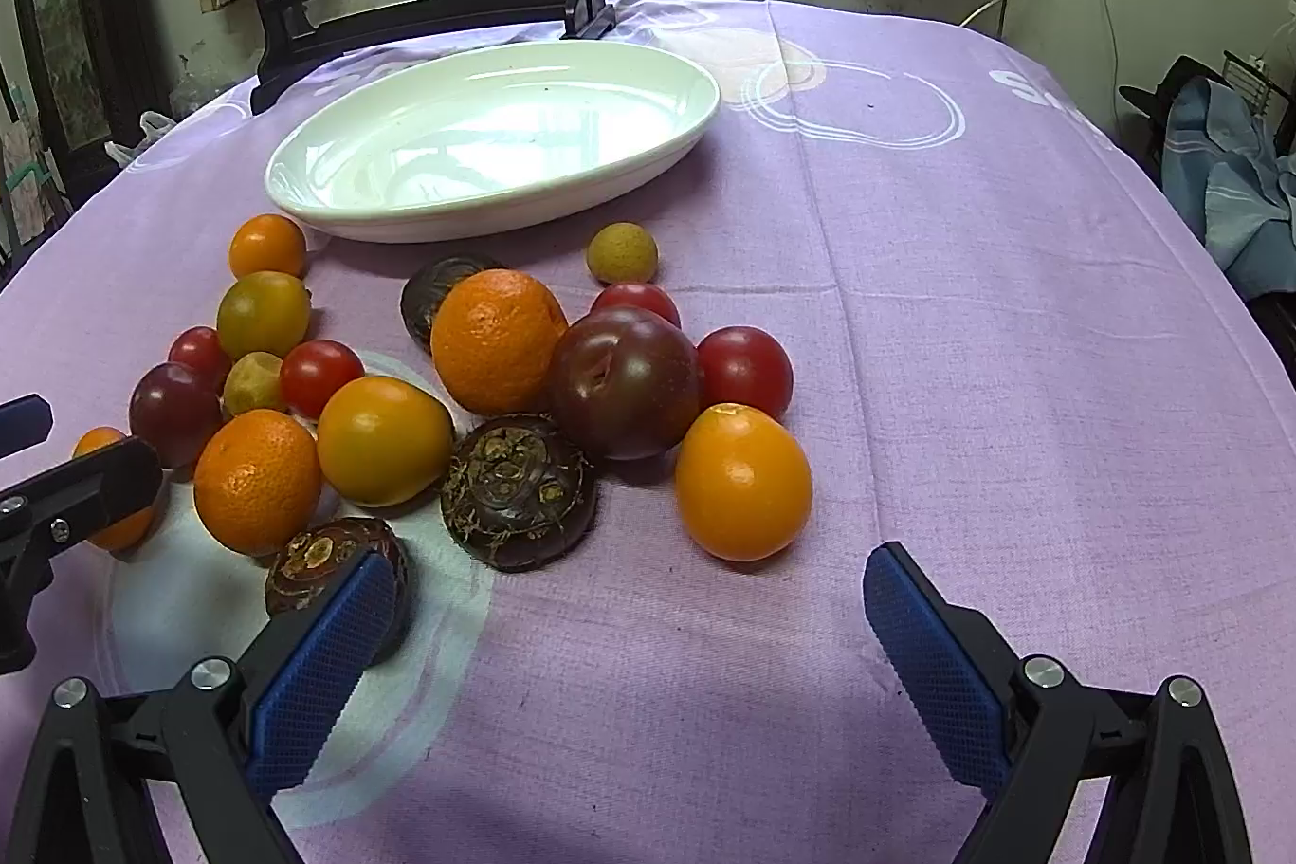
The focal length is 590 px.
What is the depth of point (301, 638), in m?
0.074
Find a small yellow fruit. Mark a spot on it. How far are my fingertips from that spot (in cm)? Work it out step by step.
Where the fingertips would meet: at (637, 545), depth ≈ 12.9 cm
Small yellow fruit: at (620, 254), depth ≈ 21.1 cm
Ahead = object depth - fingertip depth = 21.1 - 12.9 = 8.2 cm
Right of the fingertips ≈ -0.5 cm
Down from the fingertips ≈ -8.4 cm
Distance = √(ahead² + right² + down²) = √(8.2² + (-0.5)² + (-8.4)²) = 11.7 cm
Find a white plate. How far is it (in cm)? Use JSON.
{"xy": [488, 139], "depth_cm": 31.2}
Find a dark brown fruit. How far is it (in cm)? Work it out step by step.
Position in the image: (520, 490)
Opposite edges: (463, 546), (570, 443)
Size in the image = √((570 - 463)² + (546 - 443)²) = 149 px
True size ≈ 3.9 cm
Depth = focal length × true size / size in the image = 590 × 3.9 / 149 = 15.4 cm
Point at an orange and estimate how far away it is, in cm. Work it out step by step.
Position in the image: (741, 473)
Opposite edges: (743, 406), (743, 561)
Size in the image = 561 - 406 = 155 px
True size ≈ 3.7 cm
Depth = focal length × true size / size in the image = 590 × 3.7 / 155 = 14.1 cm
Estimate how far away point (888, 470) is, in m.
0.158
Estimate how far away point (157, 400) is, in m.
0.153
